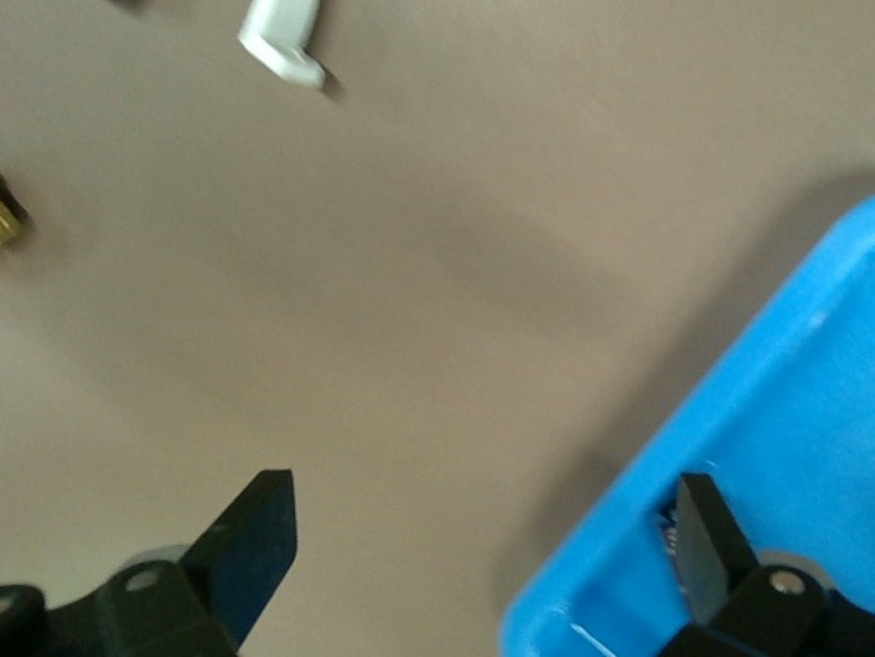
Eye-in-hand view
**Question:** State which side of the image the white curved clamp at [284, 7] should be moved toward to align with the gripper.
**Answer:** right

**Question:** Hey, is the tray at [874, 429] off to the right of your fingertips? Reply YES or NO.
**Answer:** YES

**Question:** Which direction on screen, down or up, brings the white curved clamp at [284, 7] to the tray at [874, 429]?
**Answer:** down

